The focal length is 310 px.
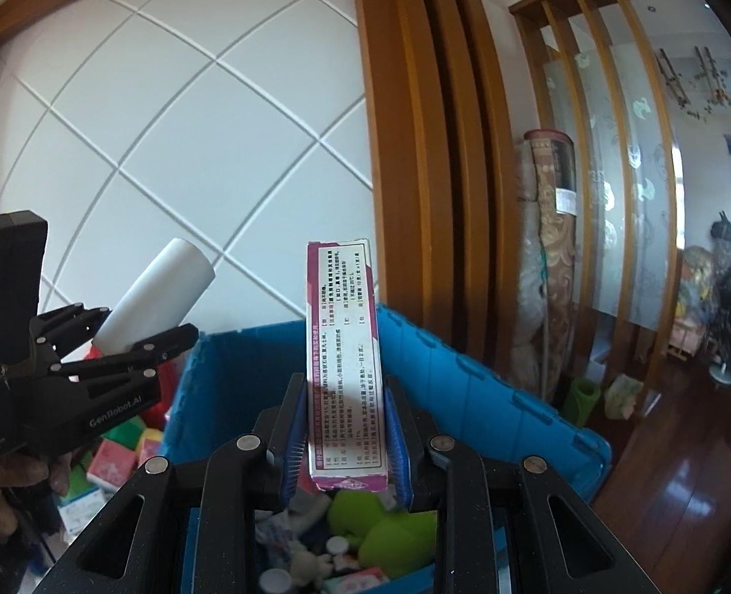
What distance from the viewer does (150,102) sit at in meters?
0.579

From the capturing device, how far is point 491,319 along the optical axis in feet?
3.270

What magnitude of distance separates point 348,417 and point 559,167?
1210 millimetres

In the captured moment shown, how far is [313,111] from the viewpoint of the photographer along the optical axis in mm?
758

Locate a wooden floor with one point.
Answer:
(665, 487)

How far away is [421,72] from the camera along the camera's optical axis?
0.692 m

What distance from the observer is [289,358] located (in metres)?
0.632

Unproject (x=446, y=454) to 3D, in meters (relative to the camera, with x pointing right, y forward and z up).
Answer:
(0.022, 0.074, -0.042)

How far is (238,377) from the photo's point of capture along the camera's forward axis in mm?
594

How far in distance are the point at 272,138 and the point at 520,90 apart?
1.065 meters

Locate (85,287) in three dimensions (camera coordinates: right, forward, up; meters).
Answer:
(-0.792, 0.618, 0.032)

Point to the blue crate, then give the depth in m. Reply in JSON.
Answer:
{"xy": [478, 387], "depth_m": 0.373}

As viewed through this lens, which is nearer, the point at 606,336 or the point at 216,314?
the point at 216,314

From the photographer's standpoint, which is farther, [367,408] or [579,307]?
[579,307]

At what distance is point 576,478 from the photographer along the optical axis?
210 mm

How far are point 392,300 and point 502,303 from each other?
0.396m

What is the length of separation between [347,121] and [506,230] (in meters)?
0.590

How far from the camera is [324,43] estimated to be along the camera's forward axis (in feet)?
2.323

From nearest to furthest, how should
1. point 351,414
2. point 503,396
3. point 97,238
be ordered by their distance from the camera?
point 351,414, point 503,396, point 97,238
